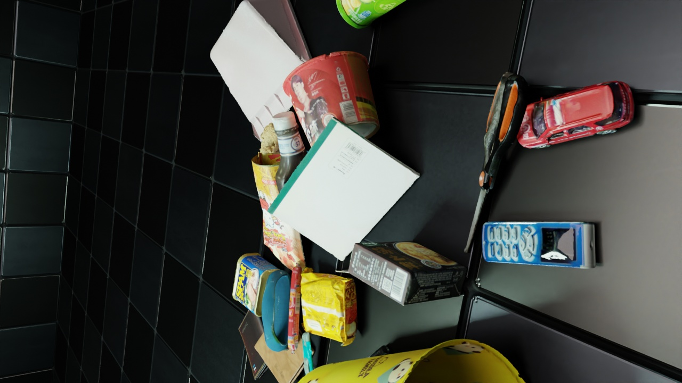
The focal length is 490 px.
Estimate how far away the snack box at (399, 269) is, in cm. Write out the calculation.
Opposite edges: (355, 243), (460, 295)
Actual span ~ 15.2 cm
Span in the image = sqrt((460 - 355)**2 + (295 - 243)**2) = 117 px
Distance = focal length * actual span / span in the image = 490 * 15.2 / 117 = 63.7 cm
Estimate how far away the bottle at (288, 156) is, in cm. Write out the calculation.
Opposite edges: (277, 113), (280, 190)
Actual span ~ 12.4 cm
Span in the image = sqrt((280 - 277)**2 + (190 - 113)**2) = 77 px
Distance = focal length * actual span / span in the image = 490 * 12.4 / 77 = 78.9 cm
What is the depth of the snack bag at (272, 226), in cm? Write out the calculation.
Opposite edges: (265, 154), (288, 268)
Actual span ~ 21.1 cm
Span in the image = sqrt((288 - 265)**2 + (268 - 154)**2) = 116 px
Distance = focal length * actual span / span in the image = 490 * 21.1 / 116 = 89.1 cm
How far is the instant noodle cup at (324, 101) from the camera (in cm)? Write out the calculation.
Opposite edges: (350, 51), (366, 138)
Actual span ~ 13.5 cm
Span in the image = sqrt((366 - 350)**2 + (138 - 51)**2) = 88 px
Distance = focal length * actual span / span in the image = 490 * 13.5 / 88 = 75.2 cm
